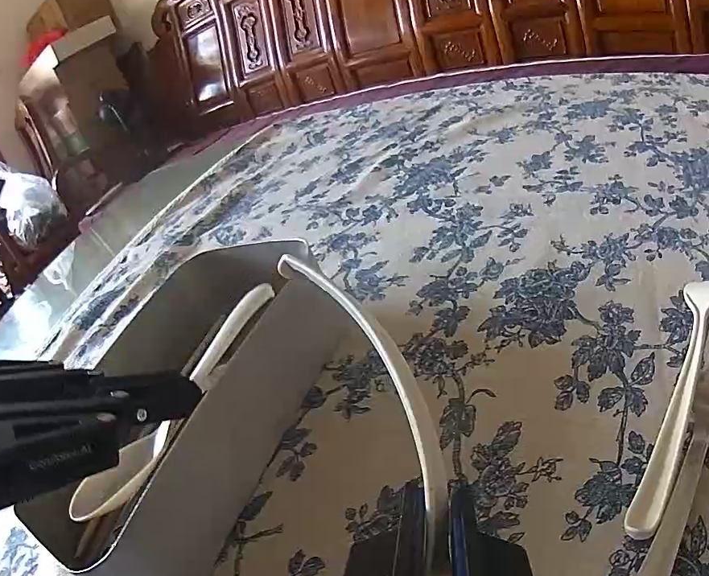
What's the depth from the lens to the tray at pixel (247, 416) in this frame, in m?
0.22 m.

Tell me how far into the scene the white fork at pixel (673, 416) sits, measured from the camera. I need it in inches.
6 in.

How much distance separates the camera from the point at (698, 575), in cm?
11 cm.

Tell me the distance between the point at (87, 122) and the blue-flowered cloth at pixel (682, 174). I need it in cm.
205 cm.

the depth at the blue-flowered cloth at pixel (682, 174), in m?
0.30 m.

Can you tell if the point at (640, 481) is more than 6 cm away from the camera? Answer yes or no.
Yes.

